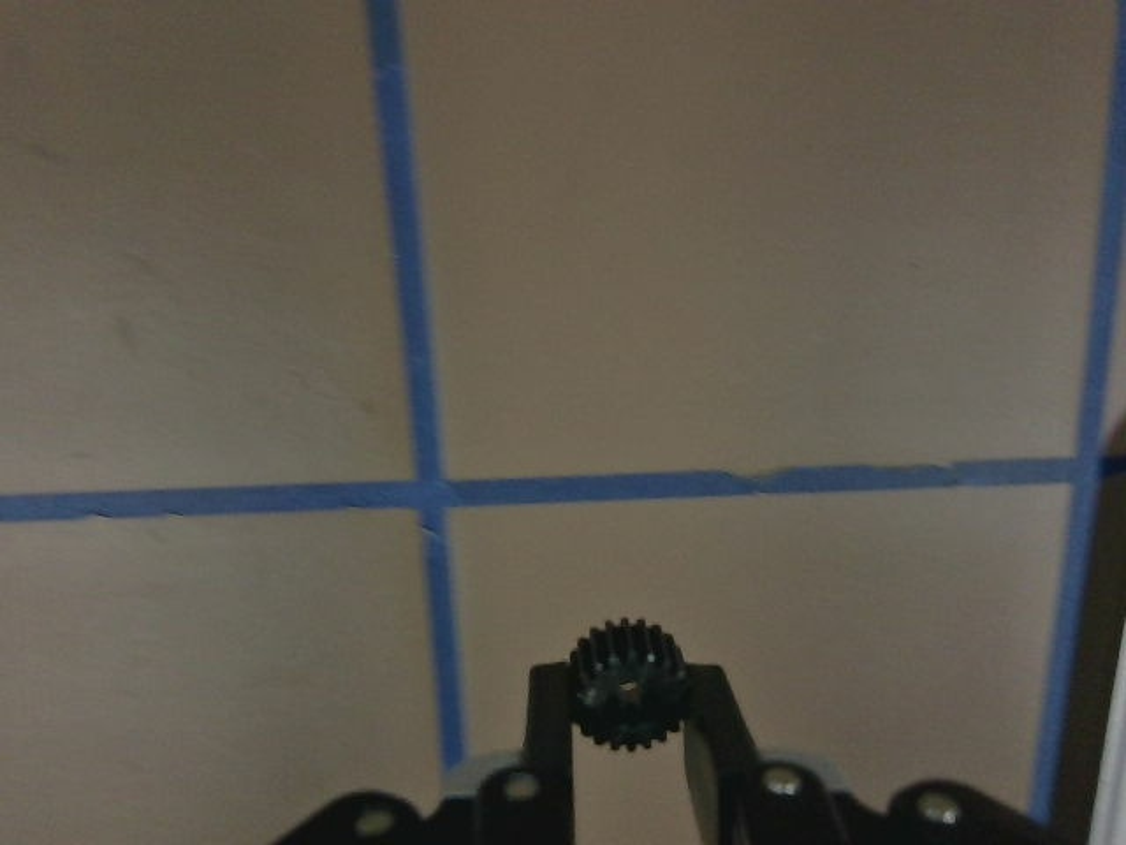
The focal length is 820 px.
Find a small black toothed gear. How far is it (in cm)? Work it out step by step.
Location: (627, 668)
Opposite edges: (628, 622), (628, 749)
Apparent span = 749 − 622 = 127 px
Real span ≈ 2.3 cm
Distance from the camera = focal length × real span / apparent span = 820 × 2.3 / 127 = 14.9 cm
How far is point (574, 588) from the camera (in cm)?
32.8
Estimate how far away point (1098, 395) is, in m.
0.32
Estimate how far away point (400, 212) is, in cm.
29.2
